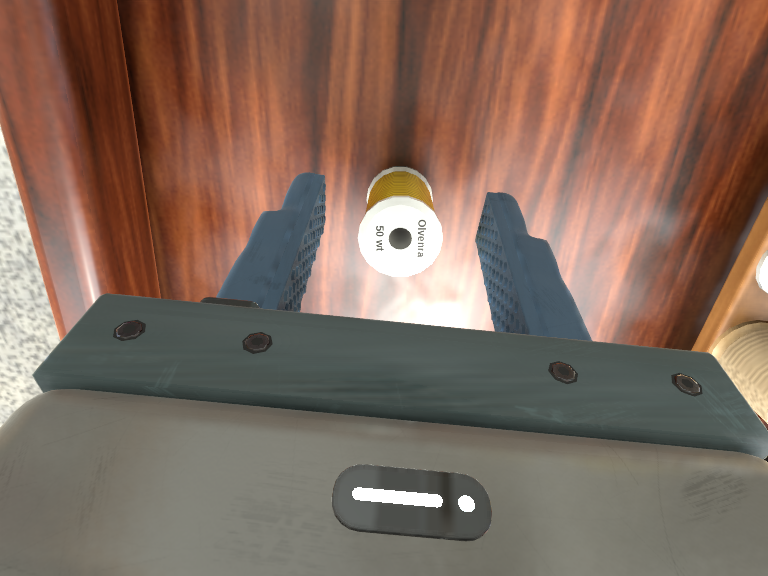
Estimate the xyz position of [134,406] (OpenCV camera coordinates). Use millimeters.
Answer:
(-34, 16, 61)

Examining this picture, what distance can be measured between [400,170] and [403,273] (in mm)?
54

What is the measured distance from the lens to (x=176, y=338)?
0.07 metres

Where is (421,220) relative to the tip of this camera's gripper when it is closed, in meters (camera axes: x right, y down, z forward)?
(0.005, 0.007, -0.013)

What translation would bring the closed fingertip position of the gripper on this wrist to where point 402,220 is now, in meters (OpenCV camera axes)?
(-0.001, 0.007, -0.013)

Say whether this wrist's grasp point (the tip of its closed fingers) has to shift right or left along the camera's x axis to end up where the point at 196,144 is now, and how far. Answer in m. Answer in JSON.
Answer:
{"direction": "left", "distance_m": 0.086}

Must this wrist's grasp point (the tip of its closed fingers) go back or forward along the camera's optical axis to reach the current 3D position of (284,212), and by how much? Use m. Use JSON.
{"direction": "back", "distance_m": 0.032}

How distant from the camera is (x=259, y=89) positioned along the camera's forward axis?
0.18m

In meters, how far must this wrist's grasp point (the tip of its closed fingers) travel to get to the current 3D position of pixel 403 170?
0.03

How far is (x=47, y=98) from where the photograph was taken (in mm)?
130

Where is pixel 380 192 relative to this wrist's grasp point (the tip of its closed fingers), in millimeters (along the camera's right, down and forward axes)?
(-8, -6, 1)

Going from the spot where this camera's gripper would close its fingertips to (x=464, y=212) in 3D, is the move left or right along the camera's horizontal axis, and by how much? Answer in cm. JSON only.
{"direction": "right", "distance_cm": 2.9}

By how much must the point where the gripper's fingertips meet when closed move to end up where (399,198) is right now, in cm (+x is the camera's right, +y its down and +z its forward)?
(-0.2, 0.0, -1.6)

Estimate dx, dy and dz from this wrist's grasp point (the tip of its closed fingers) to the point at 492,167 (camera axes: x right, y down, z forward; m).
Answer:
(0.039, -0.022, 0.027)

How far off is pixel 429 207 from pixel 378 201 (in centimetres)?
1.7

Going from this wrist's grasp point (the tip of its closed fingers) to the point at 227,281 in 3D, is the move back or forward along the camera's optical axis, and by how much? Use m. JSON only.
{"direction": "back", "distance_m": 0.057}

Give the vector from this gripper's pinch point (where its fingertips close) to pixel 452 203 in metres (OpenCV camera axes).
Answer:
(0.023, -0.008, 0.035)

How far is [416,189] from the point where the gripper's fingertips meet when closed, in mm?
9

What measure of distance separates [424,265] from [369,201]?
35mm

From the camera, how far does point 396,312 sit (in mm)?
222
